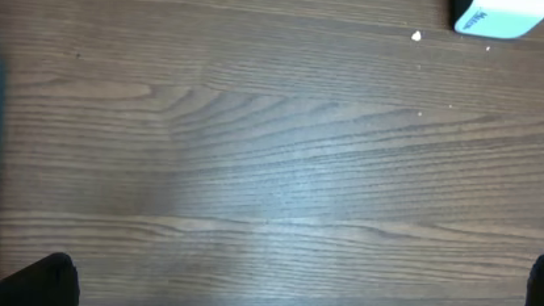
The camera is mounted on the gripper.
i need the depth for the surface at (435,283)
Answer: 0.422 metres.
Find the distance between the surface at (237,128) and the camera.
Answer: 0.418 metres.
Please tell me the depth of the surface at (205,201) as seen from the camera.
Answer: 0.404 metres.
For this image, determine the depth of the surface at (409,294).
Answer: 0.416 metres.
